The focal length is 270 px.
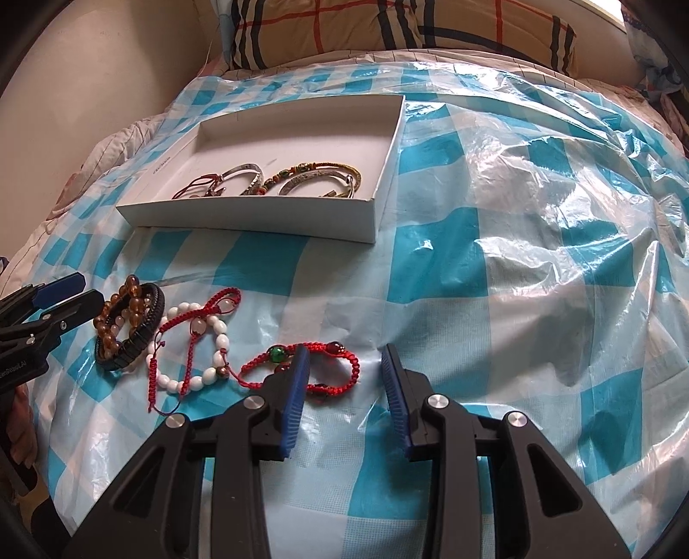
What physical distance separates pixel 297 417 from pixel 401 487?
0.048 metres

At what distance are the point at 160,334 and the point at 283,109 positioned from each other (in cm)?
27.6

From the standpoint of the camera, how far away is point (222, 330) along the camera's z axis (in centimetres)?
13.7

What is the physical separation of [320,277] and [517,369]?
0.118m

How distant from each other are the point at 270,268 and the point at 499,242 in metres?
0.137

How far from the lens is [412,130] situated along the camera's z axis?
0.231 meters

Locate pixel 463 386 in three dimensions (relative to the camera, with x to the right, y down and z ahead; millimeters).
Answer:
(52, 43, 104)

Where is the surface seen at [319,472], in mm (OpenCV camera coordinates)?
(-11, 74, 88)

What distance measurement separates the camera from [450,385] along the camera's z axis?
105 millimetres

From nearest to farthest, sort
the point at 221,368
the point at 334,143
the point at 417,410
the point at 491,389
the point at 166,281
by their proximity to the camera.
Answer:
the point at 417,410, the point at 491,389, the point at 221,368, the point at 166,281, the point at 334,143

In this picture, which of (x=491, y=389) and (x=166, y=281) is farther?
(x=166, y=281)

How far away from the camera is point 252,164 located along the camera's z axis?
0.736ft

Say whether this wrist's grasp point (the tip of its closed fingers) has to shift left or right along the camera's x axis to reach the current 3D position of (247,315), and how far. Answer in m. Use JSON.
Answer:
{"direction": "left", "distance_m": 0.058}

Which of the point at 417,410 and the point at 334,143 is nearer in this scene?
the point at 417,410

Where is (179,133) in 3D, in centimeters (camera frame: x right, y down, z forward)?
(-34.3, -32.1, 39.6)

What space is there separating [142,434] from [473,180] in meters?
0.255

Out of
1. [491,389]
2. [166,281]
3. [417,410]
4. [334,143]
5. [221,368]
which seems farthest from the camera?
[334,143]

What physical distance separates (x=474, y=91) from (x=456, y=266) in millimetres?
393

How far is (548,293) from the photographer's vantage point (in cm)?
10.3

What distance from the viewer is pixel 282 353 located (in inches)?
5.02

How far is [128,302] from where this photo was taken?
163 millimetres

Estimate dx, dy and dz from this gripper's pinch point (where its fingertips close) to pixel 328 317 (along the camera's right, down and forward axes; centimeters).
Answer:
(-1.0, -2.1, 1.0)

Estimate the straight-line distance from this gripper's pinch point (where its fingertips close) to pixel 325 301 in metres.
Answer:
0.035

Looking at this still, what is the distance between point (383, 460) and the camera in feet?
0.292

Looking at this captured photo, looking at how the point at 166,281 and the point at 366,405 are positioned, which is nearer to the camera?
the point at 366,405

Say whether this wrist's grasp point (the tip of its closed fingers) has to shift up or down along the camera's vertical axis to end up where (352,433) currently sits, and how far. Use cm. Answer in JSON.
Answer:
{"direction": "down", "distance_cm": 2.5}

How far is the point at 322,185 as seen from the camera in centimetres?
20.1
